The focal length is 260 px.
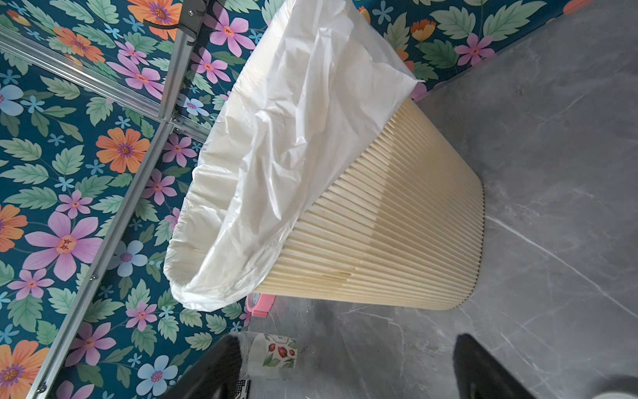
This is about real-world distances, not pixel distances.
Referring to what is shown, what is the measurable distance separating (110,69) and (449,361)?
0.891 m

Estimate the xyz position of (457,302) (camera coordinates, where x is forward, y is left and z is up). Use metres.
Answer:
(0.310, -0.173, -0.120)

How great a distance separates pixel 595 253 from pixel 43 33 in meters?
1.011

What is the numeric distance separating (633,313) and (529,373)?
0.328 feet

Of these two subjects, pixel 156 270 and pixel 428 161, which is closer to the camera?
pixel 428 161

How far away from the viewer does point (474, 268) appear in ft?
0.990

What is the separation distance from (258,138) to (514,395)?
0.137m

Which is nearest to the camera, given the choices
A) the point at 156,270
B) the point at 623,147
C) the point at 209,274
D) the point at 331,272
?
the point at 209,274

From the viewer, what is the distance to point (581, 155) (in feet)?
0.858

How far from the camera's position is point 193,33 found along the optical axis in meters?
0.481

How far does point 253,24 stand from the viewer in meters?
0.487

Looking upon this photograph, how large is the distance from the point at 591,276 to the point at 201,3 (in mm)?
600

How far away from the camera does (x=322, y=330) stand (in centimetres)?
51.3

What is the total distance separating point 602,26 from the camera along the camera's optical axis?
0.285 meters

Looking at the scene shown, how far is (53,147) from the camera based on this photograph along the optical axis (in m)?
0.657

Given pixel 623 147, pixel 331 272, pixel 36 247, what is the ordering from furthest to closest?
pixel 36 247, pixel 623 147, pixel 331 272

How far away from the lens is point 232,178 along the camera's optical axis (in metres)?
0.366

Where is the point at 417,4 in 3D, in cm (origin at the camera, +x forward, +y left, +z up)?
(38.3, -14.9, 27.5)

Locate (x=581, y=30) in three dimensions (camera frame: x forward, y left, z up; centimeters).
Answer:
(30.1, -33.1, 19.8)

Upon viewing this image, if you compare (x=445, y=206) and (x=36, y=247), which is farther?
(x=36, y=247)

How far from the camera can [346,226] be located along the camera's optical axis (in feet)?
0.605

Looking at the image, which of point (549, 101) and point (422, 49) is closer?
point (549, 101)

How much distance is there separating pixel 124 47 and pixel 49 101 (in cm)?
24.3
